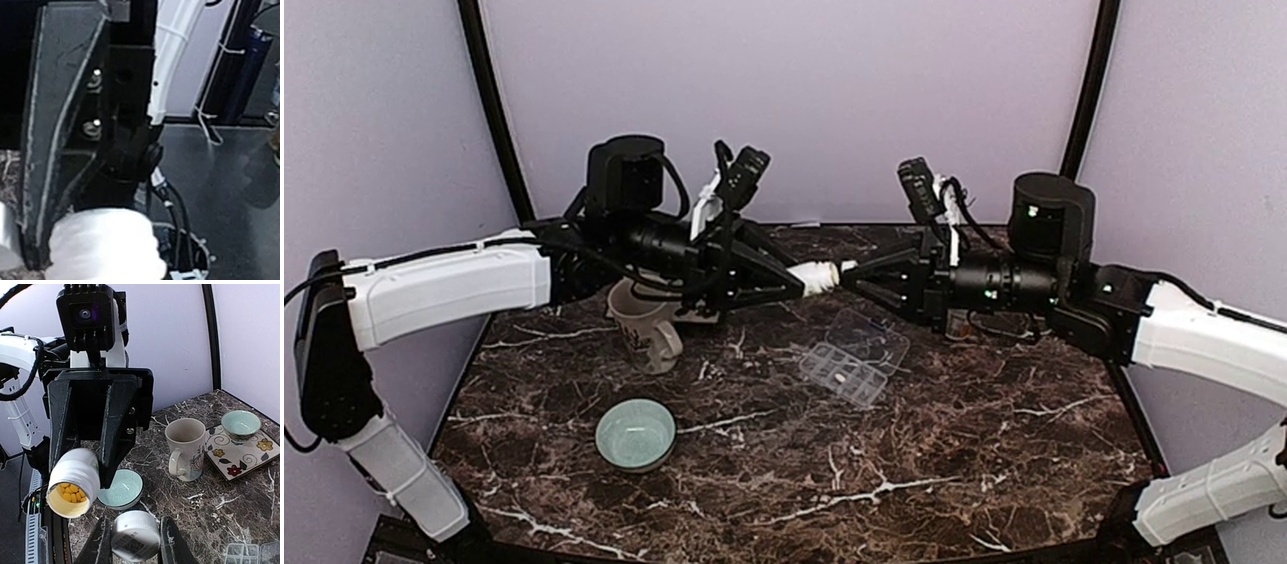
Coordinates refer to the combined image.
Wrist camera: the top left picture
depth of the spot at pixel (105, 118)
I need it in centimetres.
That's 17.6 centimetres.

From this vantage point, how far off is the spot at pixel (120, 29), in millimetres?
The spot at pixel (120, 29) sits about 177 millimetres away.

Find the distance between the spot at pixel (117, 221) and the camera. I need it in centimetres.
The spot at pixel (117, 221) sits about 9.7 centimetres away.

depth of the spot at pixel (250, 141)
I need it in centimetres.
It's about 88.4 centimetres away.

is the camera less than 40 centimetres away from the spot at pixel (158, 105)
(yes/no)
no

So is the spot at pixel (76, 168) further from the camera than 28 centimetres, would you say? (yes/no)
no

